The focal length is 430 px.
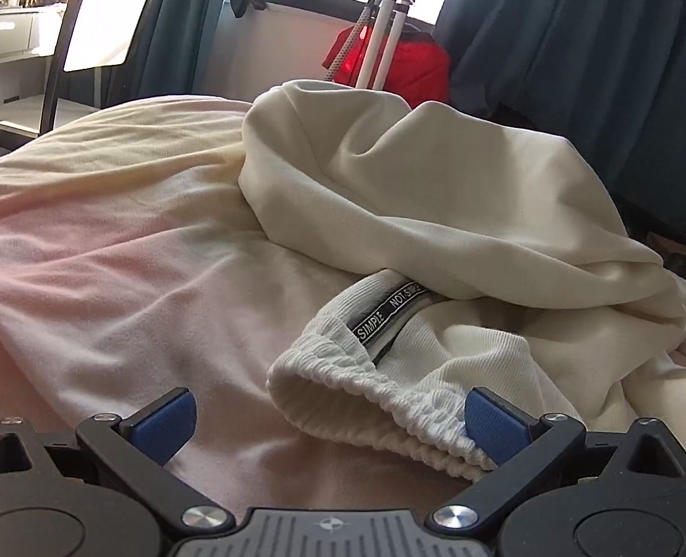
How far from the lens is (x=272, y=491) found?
14.8 cm

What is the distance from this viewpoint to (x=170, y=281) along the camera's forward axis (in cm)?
21.2

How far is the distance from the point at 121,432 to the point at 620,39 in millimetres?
1947

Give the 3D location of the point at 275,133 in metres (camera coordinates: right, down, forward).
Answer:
(-0.056, -0.122, 0.345)

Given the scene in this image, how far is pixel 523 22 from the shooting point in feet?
4.33

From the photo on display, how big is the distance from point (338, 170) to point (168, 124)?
18.5 centimetres

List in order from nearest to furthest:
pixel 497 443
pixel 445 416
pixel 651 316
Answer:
pixel 497 443 < pixel 445 416 < pixel 651 316

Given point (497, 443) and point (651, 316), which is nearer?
point (497, 443)

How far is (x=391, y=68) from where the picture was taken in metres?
1.19

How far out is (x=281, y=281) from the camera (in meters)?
0.25

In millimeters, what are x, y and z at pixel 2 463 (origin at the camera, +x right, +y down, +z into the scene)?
(-75, 40, 66)

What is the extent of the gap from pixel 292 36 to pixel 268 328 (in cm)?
159.8

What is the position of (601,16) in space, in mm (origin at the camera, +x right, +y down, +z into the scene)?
(1028, -1046, 1234)

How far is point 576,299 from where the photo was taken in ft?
0.82

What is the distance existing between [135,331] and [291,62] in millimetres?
1607

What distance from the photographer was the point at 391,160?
1.132ft

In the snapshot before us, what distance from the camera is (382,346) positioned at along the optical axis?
21.9 centimetres

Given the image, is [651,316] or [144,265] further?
[651,316]

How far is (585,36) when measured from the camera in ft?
4.25

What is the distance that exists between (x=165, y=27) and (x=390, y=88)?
0.93 meters

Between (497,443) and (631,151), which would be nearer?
(497,443)

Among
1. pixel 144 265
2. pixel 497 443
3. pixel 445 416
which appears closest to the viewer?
pixel 497 443

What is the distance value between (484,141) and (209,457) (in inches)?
13.00
